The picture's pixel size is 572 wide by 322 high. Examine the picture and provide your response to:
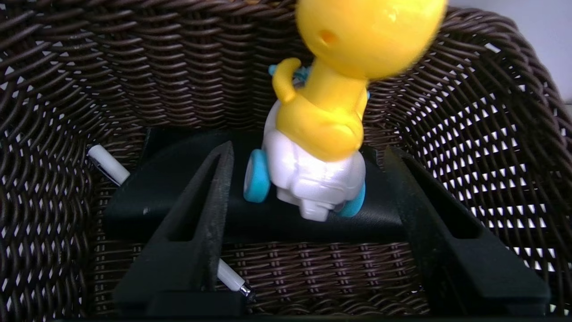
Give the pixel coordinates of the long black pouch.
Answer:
[178,188]

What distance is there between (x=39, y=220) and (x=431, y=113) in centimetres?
25.2

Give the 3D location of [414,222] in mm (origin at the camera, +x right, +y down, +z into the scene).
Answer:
(44, 20, 97)

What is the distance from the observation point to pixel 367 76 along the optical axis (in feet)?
0.370

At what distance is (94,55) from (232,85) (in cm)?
7.3

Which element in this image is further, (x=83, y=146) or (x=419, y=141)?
(x=419, y=141)

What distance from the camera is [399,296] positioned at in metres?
0.191

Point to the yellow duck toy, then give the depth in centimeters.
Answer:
[321, 125], 12.4 centimeters

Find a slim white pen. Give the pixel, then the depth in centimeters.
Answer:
[107,165], 17.9 centimeters

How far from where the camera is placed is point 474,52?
0.566ft

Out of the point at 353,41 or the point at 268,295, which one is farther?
the point at 268,295

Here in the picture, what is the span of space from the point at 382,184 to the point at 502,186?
0.230 ft

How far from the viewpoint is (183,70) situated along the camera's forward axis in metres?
0.164

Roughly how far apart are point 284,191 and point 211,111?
92 mm

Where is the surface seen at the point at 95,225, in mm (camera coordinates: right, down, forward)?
(-118, 39, 178)

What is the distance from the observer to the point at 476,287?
0.065 m

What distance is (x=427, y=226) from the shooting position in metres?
0.088

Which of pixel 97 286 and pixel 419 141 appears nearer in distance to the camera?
pixel 97 286

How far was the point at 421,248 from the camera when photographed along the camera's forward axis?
93 mm

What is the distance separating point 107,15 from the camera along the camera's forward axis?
0.432ft
